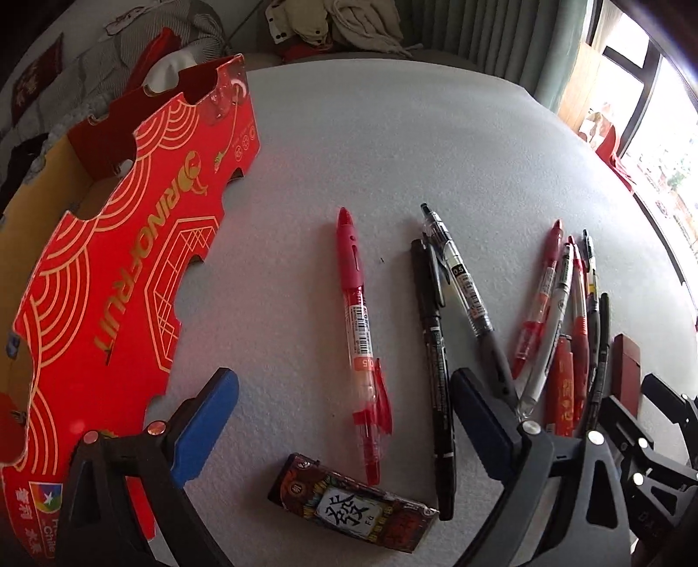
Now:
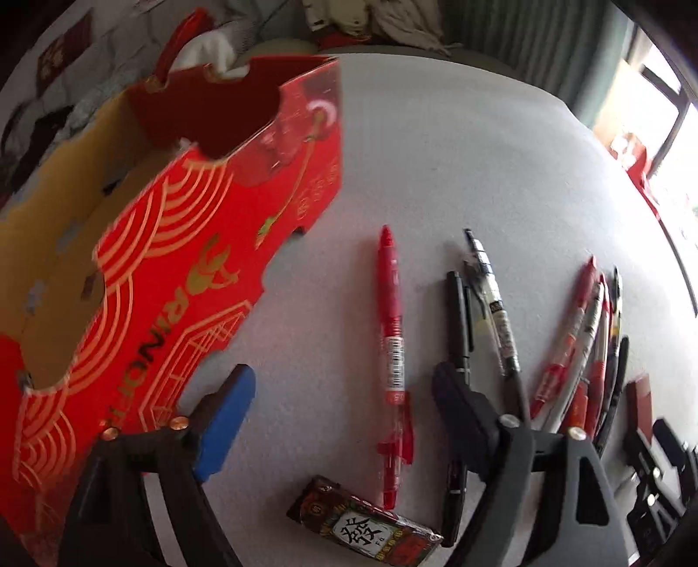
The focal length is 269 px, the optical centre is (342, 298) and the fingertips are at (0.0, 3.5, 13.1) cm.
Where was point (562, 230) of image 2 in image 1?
[526, 200]
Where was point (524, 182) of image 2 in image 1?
[482, 160]
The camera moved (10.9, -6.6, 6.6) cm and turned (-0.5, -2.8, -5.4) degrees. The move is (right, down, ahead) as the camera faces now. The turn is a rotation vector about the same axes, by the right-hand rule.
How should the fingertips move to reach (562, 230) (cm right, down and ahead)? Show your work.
In image 1: (526, 200)
Lens distortion: too large to triangulate
Depth: about 16.7 cm
Right of the camera: about 19.0 cm
Down from the camera: about -5.9 cm
From the fingertips = (right, down, depth) - fingertips = (19.0, -5.9, 16.7) - (0.0, 3.5, 13.1) = (19.0, -9.4, 3.6) cm
Would closing now pinch that exact spot? no
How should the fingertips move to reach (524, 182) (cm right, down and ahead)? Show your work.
In image 1: (482, 160)
Lens distortion: too large to triangulate
Depth: about 18.9 cm
Right of the camera: about 16.9 cm
Down from the camera: about -10.8 cm
From the fingertips = (right, down, depth) - fingertips = (16.9, -10.8, 18.9) - (0.0, 3.5, 13.1) = (16.9, -14.3, 5.8) cm
Would closing now pinch that exact spot? no
